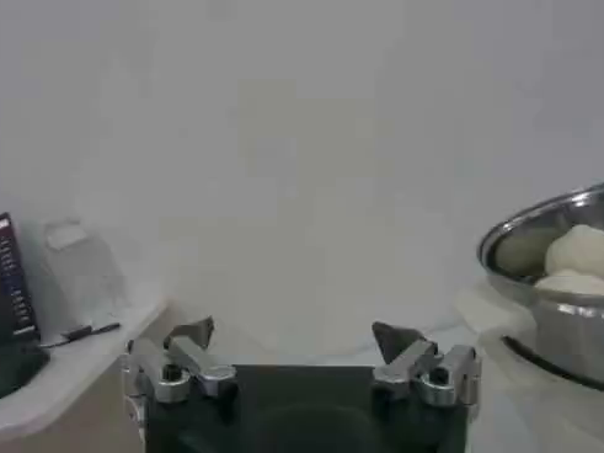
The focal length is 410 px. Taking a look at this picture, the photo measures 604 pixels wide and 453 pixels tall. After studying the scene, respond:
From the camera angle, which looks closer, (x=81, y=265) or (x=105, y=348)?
(x=105, y=348)

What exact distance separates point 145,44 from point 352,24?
1.174 ft

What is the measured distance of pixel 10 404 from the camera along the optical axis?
49.7 centimetres

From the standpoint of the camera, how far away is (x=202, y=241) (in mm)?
755

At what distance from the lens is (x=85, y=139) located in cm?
73.9

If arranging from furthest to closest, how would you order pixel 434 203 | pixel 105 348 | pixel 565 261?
pixel 434 203
pixel 105 348
pixel 565 261

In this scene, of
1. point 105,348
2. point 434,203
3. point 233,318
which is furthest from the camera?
point 233,318

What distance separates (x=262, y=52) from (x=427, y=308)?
0.527 meters

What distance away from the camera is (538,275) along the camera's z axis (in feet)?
1.552

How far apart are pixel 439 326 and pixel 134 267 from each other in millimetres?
582

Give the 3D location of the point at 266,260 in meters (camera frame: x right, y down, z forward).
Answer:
(-0.067, 0.063, 0.749)

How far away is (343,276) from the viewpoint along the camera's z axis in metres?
0.740

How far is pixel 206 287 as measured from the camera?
2.530ft

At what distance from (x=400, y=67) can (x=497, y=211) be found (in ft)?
0.927

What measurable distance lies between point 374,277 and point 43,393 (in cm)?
53.4

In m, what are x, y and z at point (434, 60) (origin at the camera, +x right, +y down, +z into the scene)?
(0.205, -0.257, 0.645)

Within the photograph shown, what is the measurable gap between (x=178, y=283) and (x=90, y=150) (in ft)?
0.997

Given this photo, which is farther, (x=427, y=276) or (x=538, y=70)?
(x=427, y=276)

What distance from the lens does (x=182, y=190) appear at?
0.739m

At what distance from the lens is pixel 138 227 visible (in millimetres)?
762

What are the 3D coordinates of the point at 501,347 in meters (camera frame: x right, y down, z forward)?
(0.183, 0.112, 0.386)

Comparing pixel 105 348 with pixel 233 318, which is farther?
pixel 233 318

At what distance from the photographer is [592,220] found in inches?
18.69
